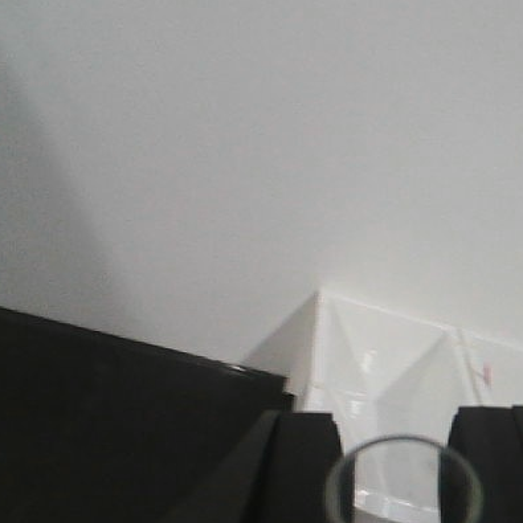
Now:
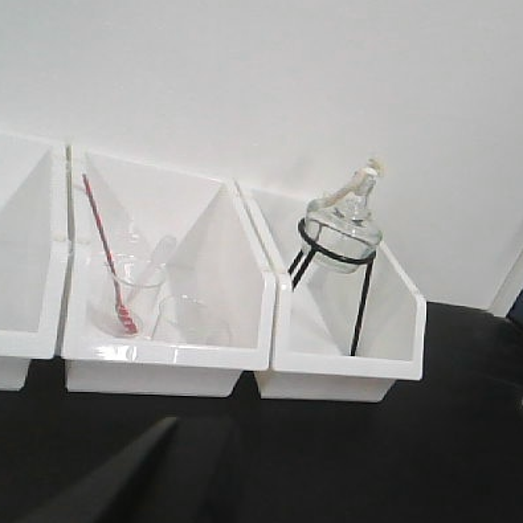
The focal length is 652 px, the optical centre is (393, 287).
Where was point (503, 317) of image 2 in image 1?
out of view
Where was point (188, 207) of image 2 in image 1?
out of view
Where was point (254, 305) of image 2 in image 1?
out of view
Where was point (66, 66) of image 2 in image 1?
[470, 265]
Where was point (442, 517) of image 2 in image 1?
out of view
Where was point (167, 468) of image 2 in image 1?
on the gripper
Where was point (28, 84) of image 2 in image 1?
[438, 278]
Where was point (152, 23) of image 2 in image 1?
out of view
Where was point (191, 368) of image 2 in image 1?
out of view
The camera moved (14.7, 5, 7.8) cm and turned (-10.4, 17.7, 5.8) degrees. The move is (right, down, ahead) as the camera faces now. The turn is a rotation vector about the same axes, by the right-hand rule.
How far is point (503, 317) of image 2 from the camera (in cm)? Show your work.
Same point in image 1: out of view, so can't triangulate
Estimated depth: about 95.8 cm
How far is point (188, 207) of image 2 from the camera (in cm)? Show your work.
Same point in image 1: out of view, so can't triangulate
Estimated depth: about 67.0 cm
